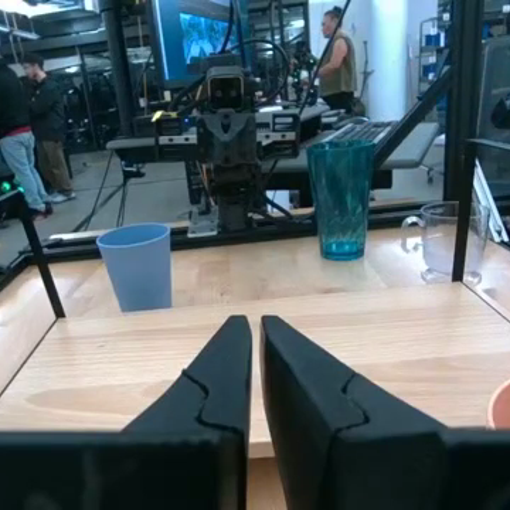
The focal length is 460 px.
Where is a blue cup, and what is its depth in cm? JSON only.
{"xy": [135, 247], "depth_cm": 47.2}
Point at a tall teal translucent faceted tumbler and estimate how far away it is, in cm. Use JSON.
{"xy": [340, 160], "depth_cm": 59.1}
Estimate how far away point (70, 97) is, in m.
4.42
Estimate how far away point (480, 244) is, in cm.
56.4
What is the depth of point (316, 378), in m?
0.07
